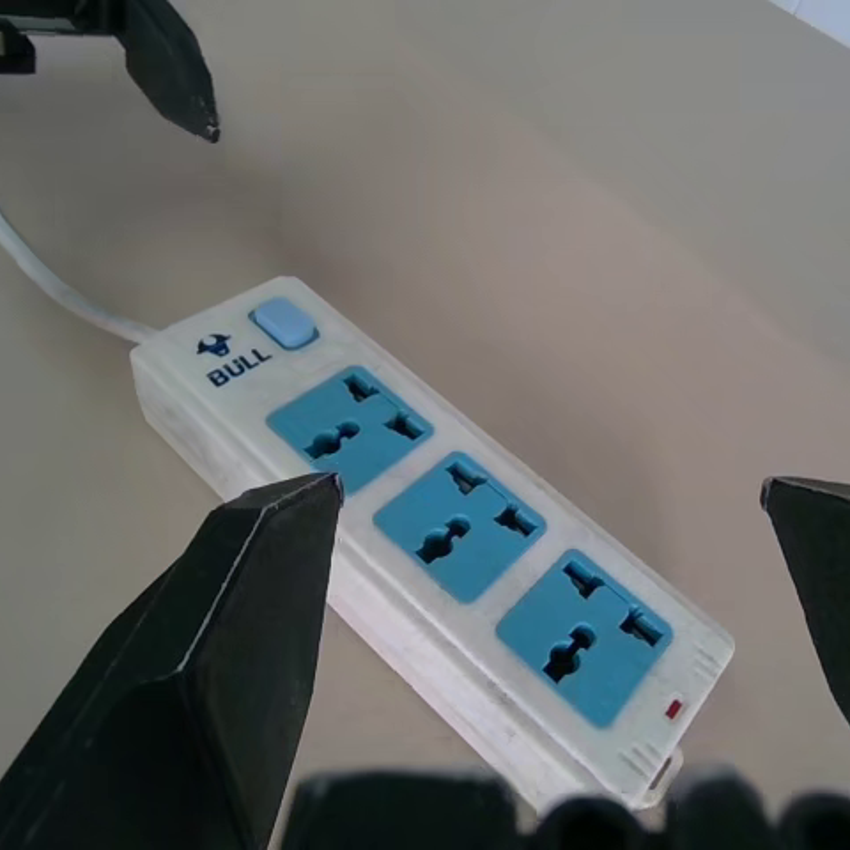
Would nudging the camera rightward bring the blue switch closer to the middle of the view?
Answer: no
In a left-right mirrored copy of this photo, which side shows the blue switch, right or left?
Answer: right
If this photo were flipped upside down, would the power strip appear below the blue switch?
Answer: no
